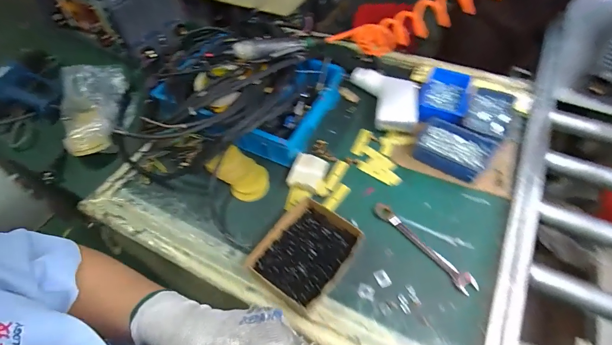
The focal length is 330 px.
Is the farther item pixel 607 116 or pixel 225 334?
pixel 607 116

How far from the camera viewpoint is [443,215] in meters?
0.637

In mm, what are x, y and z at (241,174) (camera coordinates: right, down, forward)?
(-139, 3, 703)

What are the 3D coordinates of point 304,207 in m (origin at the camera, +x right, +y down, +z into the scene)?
(-0.004, 0.067, 0.635)

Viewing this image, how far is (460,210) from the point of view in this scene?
640 millimetres

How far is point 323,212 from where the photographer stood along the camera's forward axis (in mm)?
615

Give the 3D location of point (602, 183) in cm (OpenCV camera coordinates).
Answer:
(65.8, 2.5, 72.9)

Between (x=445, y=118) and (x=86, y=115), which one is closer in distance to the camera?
(x=445, y=118)

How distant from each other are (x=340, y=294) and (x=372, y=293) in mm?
54

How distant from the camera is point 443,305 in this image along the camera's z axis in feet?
1.761

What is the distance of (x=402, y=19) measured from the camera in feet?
2.351

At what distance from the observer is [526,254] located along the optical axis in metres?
0.613

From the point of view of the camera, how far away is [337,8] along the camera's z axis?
2.262 m

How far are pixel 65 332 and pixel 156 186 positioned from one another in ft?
1.713

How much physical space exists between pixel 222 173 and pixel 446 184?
46.8cm

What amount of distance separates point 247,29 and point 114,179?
1.598 feet

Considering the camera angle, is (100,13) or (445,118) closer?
(445,118)

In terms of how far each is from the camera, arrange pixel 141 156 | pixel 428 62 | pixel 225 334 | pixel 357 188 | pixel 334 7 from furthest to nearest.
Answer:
pixel 334 7 > pixel 428 62 > pixel 141 156 > pixel 357 188 > pixel 225 334

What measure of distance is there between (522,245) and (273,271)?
1.539 feet

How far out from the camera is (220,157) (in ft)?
2.244

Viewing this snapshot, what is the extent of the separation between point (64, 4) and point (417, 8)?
108.4cm

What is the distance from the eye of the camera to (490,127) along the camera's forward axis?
28.13 inches

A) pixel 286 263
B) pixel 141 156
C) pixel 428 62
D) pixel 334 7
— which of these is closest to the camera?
pixel 286 263
